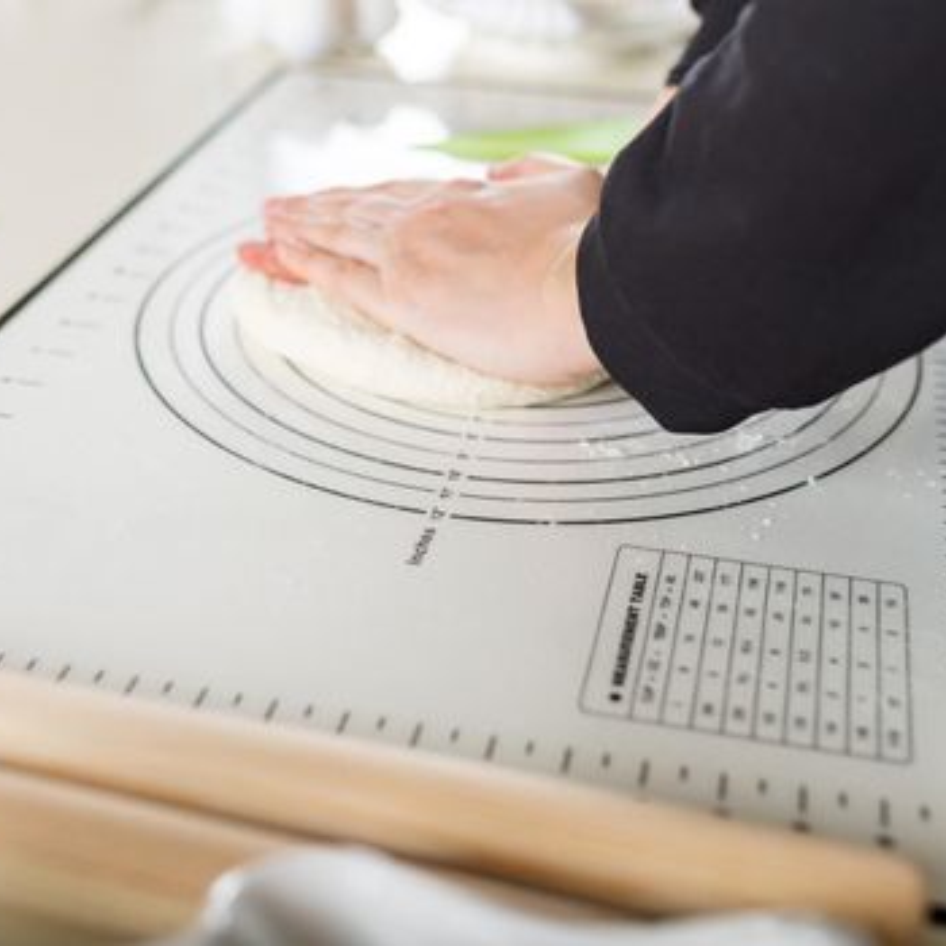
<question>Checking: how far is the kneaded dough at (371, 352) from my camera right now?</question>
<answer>926 mm</answer>
